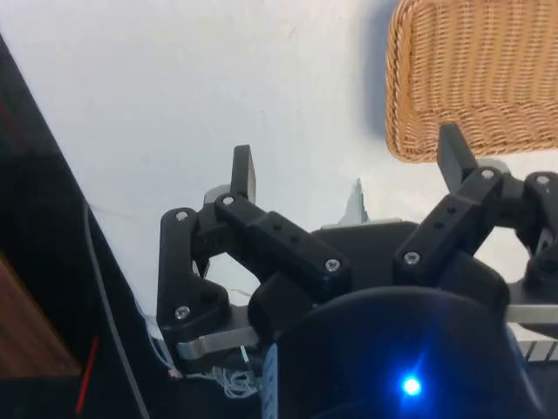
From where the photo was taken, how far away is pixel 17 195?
1.673 metres

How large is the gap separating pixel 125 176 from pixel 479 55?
449 mm

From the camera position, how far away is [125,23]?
0.548 meters

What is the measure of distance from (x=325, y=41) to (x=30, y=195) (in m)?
1.404

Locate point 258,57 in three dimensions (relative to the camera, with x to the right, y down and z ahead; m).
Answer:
(-0.024, -0.174, 0.574)

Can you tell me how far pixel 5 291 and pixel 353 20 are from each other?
2.894 feet

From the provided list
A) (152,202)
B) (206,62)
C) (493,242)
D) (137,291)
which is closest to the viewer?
(206,62)

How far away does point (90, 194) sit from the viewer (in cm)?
72.4

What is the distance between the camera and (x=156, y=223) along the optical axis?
765 mm

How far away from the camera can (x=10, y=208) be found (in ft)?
5.505

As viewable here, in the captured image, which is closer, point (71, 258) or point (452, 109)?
point (452, 109)

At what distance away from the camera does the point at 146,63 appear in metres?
0.581

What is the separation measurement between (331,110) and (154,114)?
0.209m

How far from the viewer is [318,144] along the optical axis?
65.8 cm

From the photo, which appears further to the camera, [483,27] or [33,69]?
[33,69]

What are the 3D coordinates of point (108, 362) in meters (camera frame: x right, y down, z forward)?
(-0.414, 0.346, 1.285)

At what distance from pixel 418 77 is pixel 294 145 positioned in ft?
0.549

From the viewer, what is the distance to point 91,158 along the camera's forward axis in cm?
67.8

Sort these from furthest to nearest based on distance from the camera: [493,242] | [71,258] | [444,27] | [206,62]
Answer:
[71,258]
[493,242]
[206,62]
[444,27]

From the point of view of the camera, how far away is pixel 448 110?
0.604 metres

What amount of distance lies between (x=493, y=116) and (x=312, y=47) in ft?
0.714

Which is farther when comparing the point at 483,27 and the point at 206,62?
the point at 206,62

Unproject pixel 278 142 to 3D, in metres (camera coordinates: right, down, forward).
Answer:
(-0.003, -0.095, 0.658)
